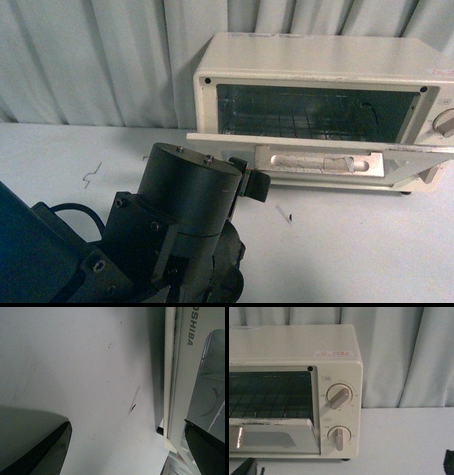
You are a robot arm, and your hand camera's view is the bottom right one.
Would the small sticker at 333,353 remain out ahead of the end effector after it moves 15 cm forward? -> yes
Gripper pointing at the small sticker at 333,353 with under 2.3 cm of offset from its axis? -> no
